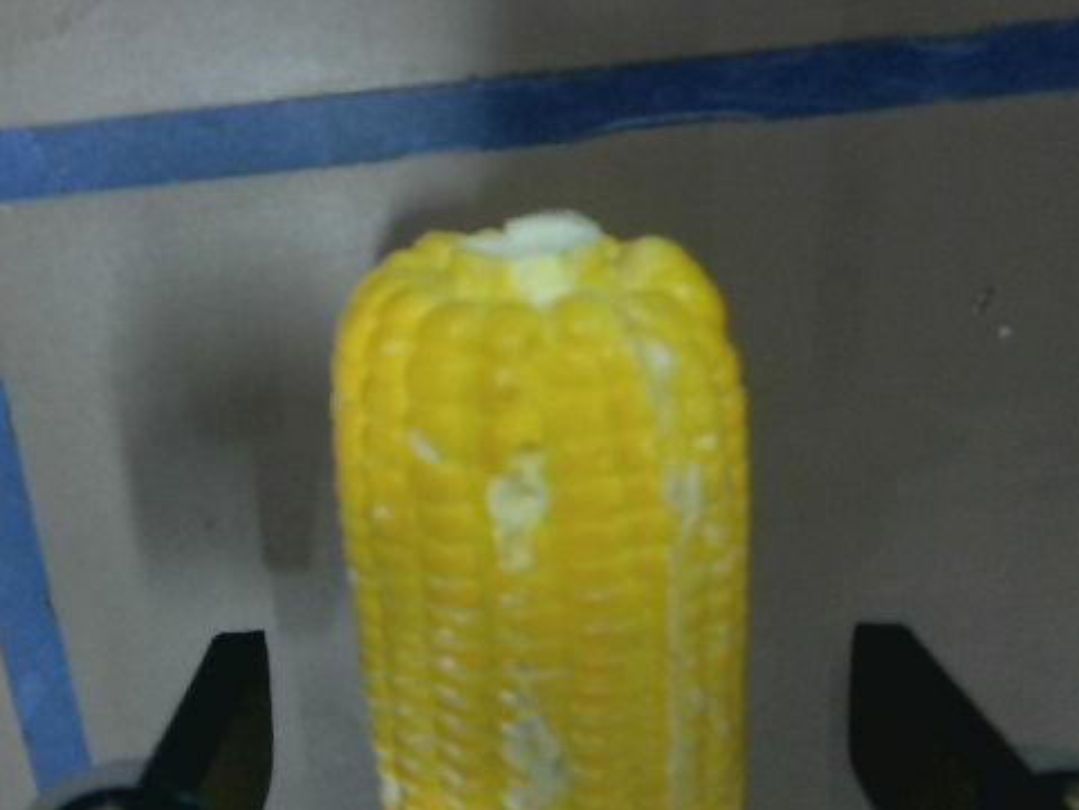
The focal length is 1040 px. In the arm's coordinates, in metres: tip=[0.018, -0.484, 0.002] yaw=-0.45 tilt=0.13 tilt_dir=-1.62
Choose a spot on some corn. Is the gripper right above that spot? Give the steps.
Corn: at (539, 402)
Going straight down, the gripper lands at: (546, 627)
Error right in the picture ≈ -0.006 m
Error up in the picture ≈ 0.056 m
Picture right, in the arm's axes = (cos(yaw), sin(yaw)) = (cos(-0.45), sin(-0.45)) = (0.900, -0.435)
Picture up, in the arm's axes = (-sin(yaw), cos(yaw)) = (0.435, 0.900)
Move = error right · picture right + error up · picture up = -0.006 · (0.900, -0.435) + 0.056 · (0.435, 0.900) = (0.019, 0.053) m
Goal = tip + move = (0.018, -0.484) + (0.019, 0.053) = (0.037, -0.431) m
Distance to move = √(0.019² + 0.053²) = 0.056 m
Lined up (within 0.02 m)? 0.056 ≥ 0.02, so no
